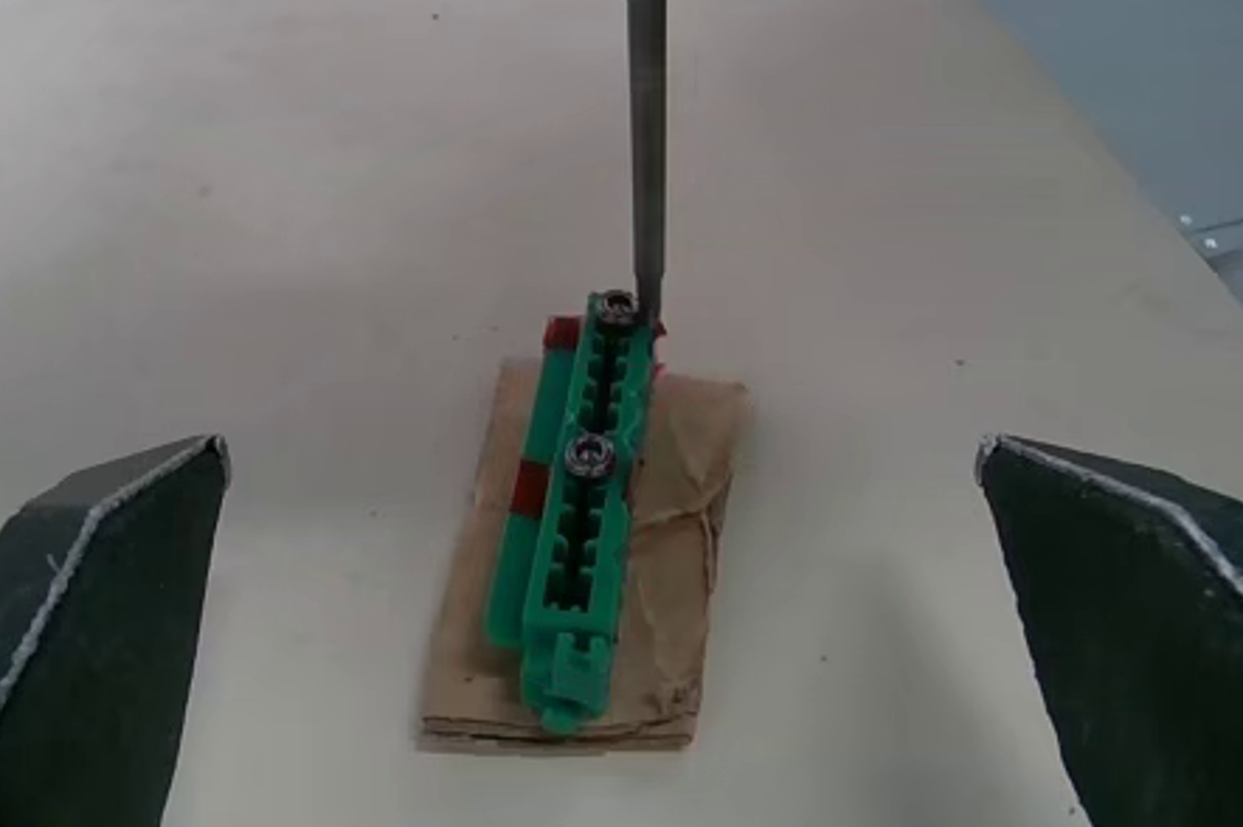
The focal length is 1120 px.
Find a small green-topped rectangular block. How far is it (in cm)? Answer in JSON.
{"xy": [561, 563], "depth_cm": 11.0}
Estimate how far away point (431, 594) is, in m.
0.120
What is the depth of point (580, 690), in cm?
10.3
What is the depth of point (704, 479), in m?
0.124
